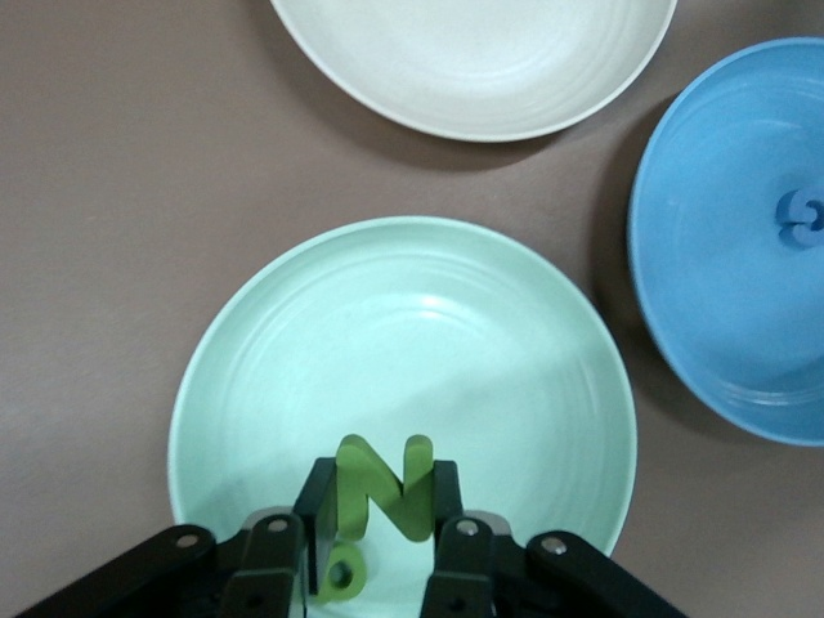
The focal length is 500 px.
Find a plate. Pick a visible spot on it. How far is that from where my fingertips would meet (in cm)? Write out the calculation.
Where the fingertips would meet: at (384, 503), depth ≈ 16.4 cm
Plate: at (393, 328), depth ≈ 22.9 cm
Forward = object depth - fingertip depth = 22.9 - 16.4 = 6.5 cm
Right of the fingertips ≈ 0.0 cm
Down from the fingertips ≈ -5.6 cm
Straight-line distance = √(forward² + right² + down²) = √(6.5² + 0.0² + (-5.6)²) = 8.6 cm
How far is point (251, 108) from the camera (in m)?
0.228
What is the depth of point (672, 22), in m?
0.258
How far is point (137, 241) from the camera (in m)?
0.220
